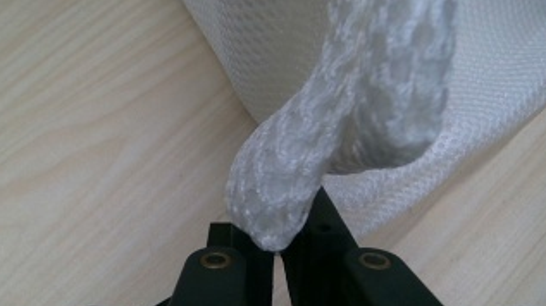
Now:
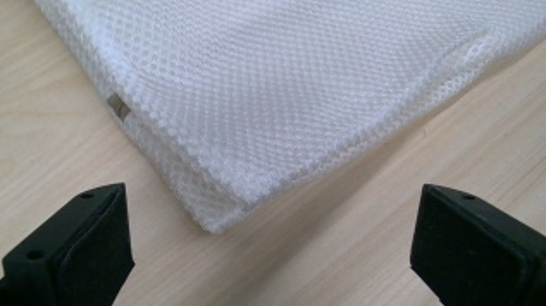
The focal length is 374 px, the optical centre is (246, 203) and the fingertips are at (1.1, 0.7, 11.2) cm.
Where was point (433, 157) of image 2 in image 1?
[424, 237]
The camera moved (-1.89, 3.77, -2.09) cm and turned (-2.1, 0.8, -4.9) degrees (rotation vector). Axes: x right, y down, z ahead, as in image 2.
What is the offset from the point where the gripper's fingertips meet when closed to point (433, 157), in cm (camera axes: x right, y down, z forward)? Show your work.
In image 1: (424, 237)
Lens distortion: small
With the camera's turn undone = (424, 237) rotated by (2.1, -0.8, 4.9) degrees = (414, 238)
Shift in y = 238 − 157 = 81 px
Pixels from centre = 238 − 203 = 35 px
Depth = (focal length × move down − pixels from centre × move ahead) ÷ shift = (374 × 3.77 − 35 × (-2.09)) ÷ 81 = (1409.98 − (-73.15)) ÷ 81 = 1483.13 ÷ 81 = 18.3 cm
Right of the camera = (x − centre x) × depth ÷ focal length = (433 − 246) × 18.3 ÷ 374 = 9.2 cm
Down from the camera = (y − centre y) × depth ÷ focal length = (157 − 203) × 18.3 ÷ 374 = -2.3 cm
From the fingertips = (right, down, depth) − fingertips = (9.2, -2.3, 18.3) − (1.1, 0.7, 11.2) = (8.1, -3.0, 7.1) cm
Would the fingertips close on that exact spot? no
